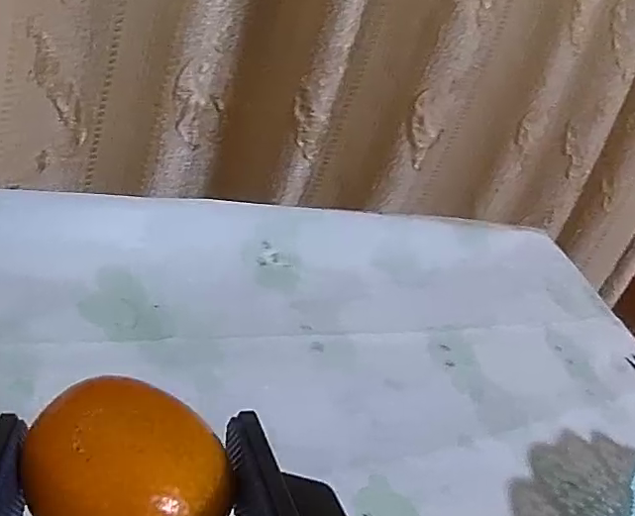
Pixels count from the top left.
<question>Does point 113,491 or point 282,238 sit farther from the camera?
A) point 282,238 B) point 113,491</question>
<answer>A) point 282,238</answer>
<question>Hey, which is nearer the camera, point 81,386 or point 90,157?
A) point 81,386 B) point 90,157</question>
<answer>A) point 81,386</answer>
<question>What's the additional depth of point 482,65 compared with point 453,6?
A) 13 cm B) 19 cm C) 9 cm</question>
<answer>B) 19 cm</answer>
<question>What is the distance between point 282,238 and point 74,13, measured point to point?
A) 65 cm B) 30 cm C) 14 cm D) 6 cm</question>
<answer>B) 30 cm</answer>
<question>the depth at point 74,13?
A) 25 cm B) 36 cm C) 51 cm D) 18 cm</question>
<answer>C) 51 cm</answer>
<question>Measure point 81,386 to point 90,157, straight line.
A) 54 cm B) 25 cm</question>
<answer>A) 54 cm</answer>
